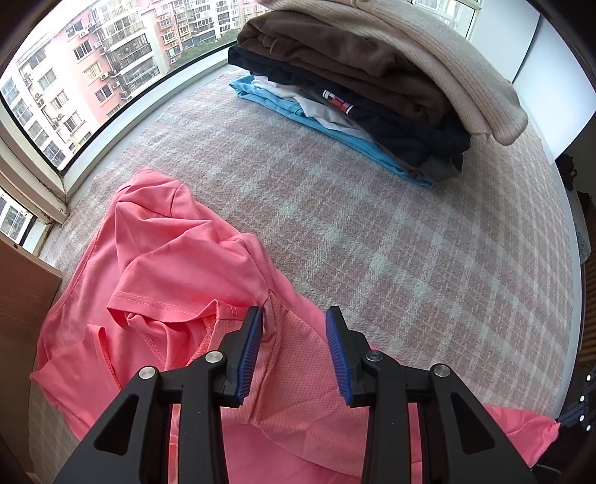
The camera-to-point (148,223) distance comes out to 13.6 centimetres.
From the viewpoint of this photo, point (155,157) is 18.9 centimetres away.
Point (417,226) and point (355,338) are 11.7 centimetres apart.
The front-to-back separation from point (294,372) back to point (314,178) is 6.2 centimetres.
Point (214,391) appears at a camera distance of 6.2 centimetres.
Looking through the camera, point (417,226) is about 16.1 centimetres away.
